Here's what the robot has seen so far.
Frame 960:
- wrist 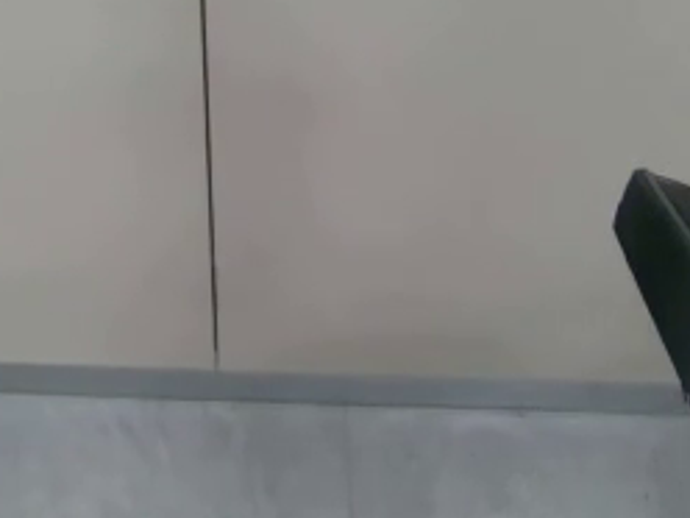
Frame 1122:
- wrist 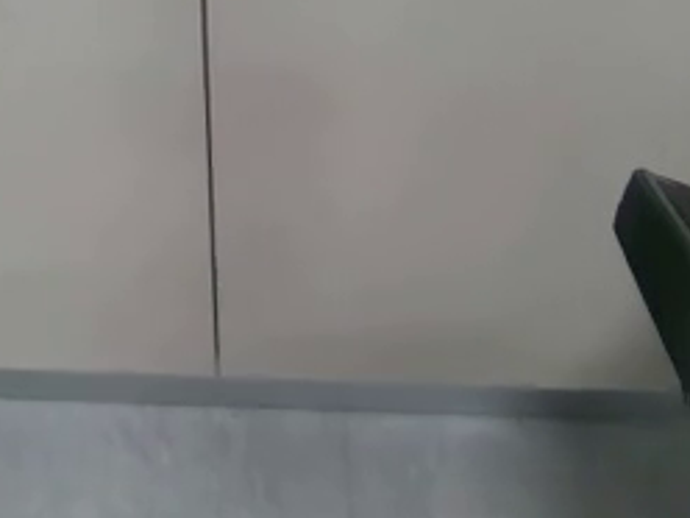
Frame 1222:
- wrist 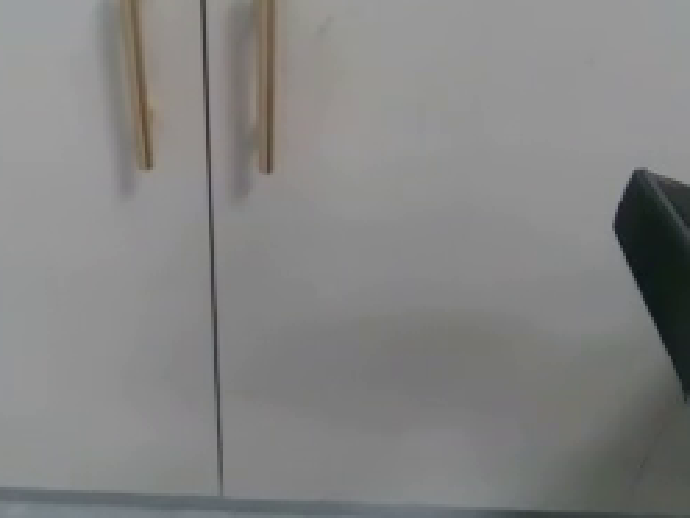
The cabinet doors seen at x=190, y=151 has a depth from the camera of 0.635 m.
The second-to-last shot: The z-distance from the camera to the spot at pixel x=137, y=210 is 0.672 m.
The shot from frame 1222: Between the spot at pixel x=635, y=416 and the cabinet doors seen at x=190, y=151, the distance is 0.489 m.
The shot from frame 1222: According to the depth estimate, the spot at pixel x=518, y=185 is 0.671 m from the camera.
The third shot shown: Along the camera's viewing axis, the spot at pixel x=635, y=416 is 0.871 m out.
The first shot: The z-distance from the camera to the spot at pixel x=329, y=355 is 0.798 m.
